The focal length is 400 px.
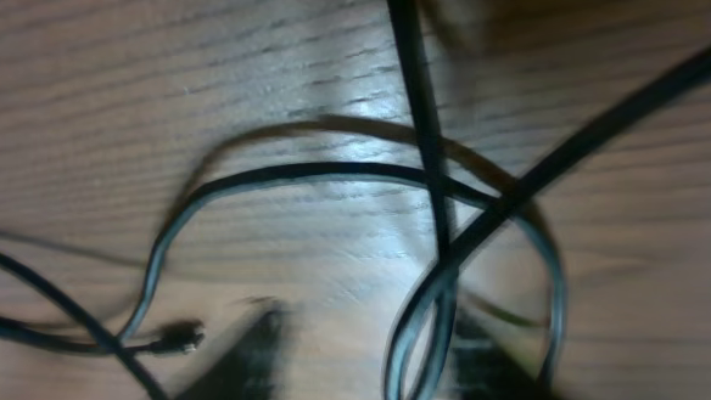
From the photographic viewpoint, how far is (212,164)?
11.0 cm

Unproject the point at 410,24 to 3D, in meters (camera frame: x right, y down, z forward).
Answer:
(0.011, -0.035, 0.079)

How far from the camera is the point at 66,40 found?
88mm

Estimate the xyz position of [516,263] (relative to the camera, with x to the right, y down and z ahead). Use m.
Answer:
(0.052, 0.020, 0.127)

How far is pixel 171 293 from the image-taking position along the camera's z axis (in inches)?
6.23

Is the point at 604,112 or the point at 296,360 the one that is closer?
the point at 604,112

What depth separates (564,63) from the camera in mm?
82

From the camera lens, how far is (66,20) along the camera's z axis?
8.5 centimetres

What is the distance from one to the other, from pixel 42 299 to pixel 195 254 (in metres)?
0.089

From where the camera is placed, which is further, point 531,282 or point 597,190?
point 531,282

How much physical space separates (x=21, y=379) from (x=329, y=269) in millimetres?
242

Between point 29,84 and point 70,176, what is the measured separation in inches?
1.20

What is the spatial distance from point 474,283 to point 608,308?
5.0 cm

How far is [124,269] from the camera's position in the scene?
14.9cm

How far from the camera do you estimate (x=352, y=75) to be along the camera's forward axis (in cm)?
8.8

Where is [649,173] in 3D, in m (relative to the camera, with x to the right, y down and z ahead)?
(0.075, -0.007, 0.099)

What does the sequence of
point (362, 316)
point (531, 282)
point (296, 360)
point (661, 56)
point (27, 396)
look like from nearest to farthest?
point (661, 56), point (531, 282), point (362, 316), point (296, 360), point (27, 396)

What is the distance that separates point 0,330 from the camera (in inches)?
7.51

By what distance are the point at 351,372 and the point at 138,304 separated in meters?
0.101

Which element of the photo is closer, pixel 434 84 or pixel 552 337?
pixel 434 84

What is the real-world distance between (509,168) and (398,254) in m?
0.046

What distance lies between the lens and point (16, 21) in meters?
0.086

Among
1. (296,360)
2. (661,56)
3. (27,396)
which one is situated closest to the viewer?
(661,56)
